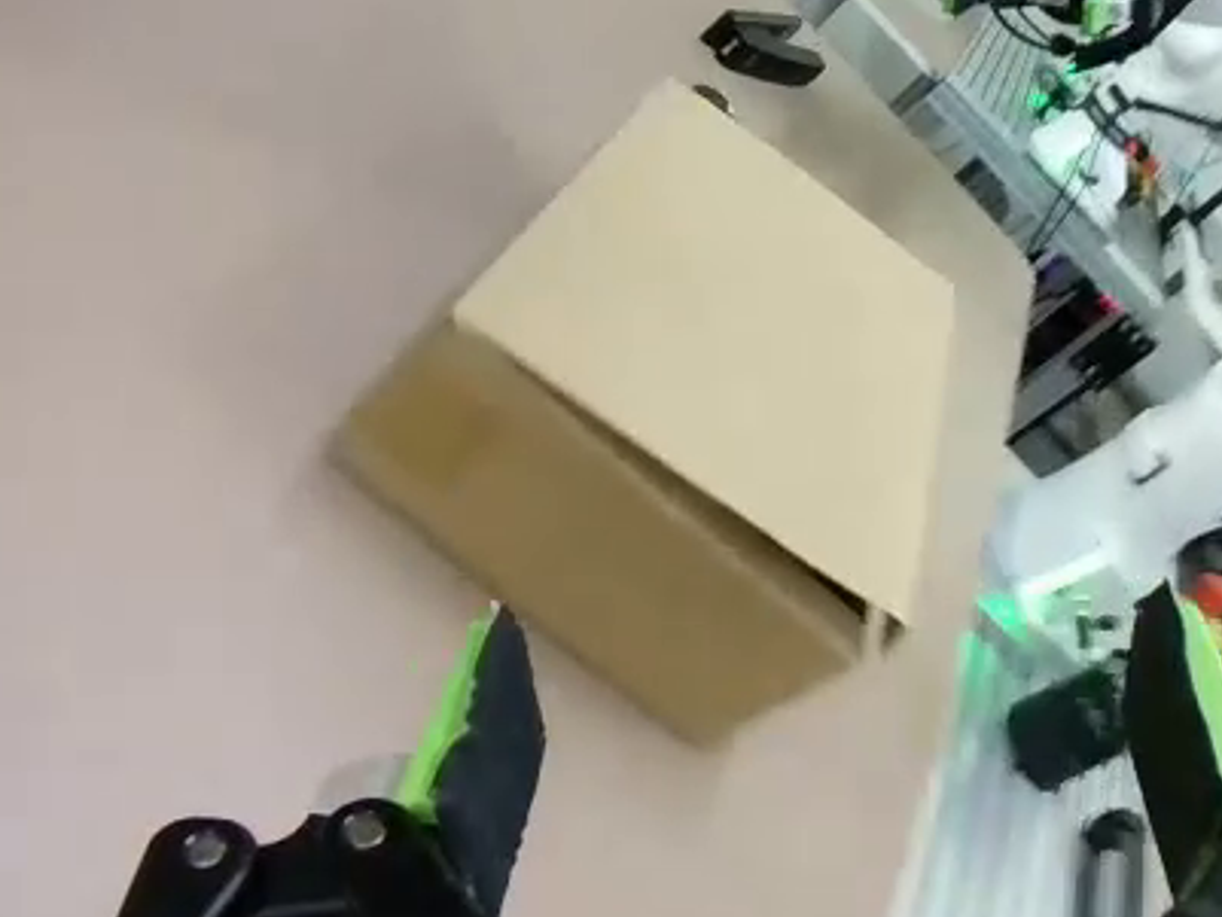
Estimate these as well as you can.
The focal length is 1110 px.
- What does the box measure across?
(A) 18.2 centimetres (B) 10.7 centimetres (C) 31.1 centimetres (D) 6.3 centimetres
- A
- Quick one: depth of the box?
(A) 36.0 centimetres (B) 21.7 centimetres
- A
